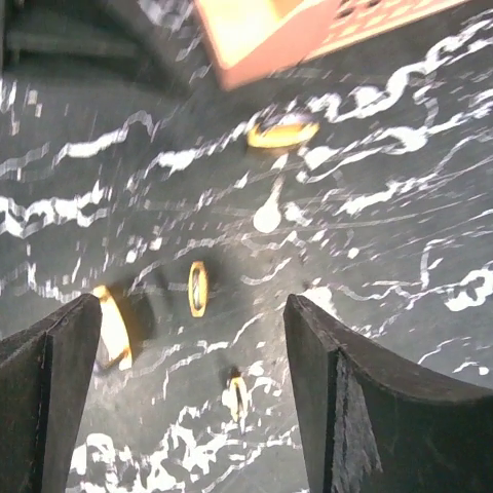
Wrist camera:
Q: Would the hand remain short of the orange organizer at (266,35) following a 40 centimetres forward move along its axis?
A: No.
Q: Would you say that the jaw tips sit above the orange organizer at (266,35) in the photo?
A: No.
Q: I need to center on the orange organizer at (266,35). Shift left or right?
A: Right.
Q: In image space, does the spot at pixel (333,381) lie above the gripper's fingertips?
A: No.
